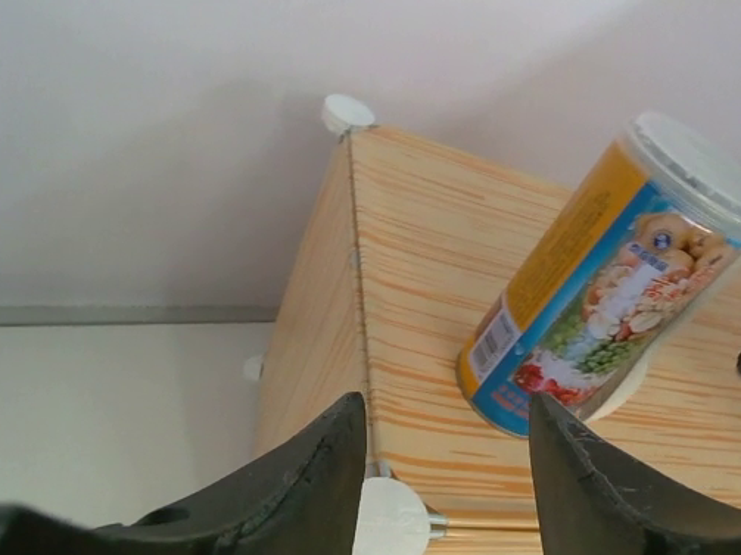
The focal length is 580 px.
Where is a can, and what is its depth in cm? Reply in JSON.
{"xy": [666, 211], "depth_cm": 19.8}
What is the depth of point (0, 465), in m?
0.458
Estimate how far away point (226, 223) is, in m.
0.564
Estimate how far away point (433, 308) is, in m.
0.317
